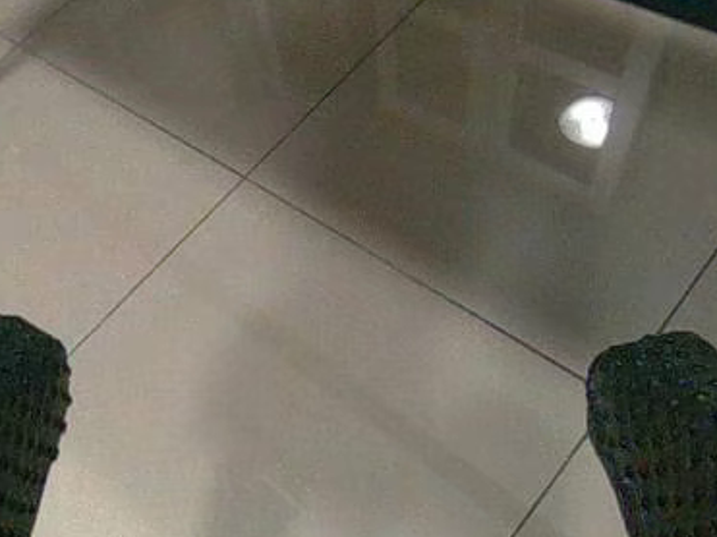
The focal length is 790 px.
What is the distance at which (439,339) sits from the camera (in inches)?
35.04

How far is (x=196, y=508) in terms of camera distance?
2.698 ft

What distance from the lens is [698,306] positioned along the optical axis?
2.886ft

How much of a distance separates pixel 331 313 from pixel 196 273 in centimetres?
18.7

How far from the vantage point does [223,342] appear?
0.92m

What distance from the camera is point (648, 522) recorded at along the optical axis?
9.0 centimetres

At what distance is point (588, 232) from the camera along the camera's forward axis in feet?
3.08

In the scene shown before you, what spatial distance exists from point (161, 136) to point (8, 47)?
0.38m

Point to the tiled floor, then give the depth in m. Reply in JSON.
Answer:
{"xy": [296, 226], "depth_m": 0.988}

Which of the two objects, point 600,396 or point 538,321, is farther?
point 538,321

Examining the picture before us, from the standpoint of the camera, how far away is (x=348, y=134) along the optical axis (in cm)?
105.2

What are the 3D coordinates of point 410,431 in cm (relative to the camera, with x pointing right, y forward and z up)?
(5.3, 83.9, -17.3)

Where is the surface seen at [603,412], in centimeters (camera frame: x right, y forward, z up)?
(3.0, 9.9, -1.8)

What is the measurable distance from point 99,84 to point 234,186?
0.32 metres

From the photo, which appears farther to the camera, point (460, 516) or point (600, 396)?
point (460, 516)

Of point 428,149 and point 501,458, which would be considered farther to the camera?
point 428,149

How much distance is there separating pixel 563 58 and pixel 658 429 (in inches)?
41.66

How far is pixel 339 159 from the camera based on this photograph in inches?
40.68
